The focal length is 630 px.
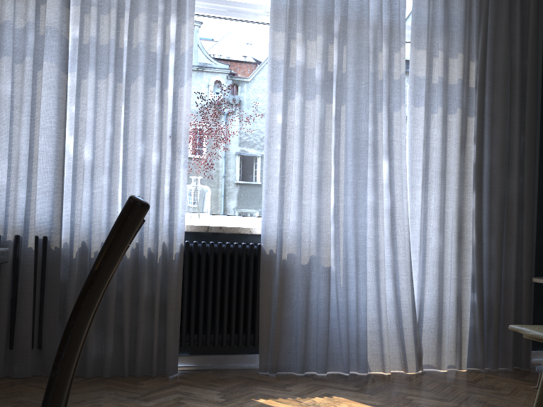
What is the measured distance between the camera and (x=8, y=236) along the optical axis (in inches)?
130

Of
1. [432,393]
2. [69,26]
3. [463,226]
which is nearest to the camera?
[432,393]

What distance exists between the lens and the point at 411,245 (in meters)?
3.80

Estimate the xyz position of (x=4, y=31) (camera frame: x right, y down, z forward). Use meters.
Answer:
(-1.39, -0.90, 3.39)

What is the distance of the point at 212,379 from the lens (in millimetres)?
3393

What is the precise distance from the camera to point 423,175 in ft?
12.5

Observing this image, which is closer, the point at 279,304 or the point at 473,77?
the point at 279,304

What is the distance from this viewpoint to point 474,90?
3.91 meters

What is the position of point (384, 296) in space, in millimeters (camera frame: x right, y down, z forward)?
(666, 547, 3660)

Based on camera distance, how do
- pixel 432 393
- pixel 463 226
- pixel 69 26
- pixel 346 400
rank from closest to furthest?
pixel 346 400 < pixel 432 393 < pixel 69 26 < pixel 463 226

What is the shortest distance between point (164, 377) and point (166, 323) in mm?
289

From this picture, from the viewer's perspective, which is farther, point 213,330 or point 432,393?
point 213,330

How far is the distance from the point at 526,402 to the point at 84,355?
2.29 metres

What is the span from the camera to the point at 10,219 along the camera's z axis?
131 inches

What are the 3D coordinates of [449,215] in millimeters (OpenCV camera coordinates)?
(1095, 74, 3830)

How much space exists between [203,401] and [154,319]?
65cm

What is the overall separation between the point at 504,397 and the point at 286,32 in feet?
7.64

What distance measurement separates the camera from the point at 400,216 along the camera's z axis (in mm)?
3724

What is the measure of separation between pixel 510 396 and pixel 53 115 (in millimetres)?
2816

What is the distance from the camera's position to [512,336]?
3875 mm

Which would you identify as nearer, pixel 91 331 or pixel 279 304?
pixel 91 331

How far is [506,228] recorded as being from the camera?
3948 millimetres

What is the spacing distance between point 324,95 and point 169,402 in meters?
1.92
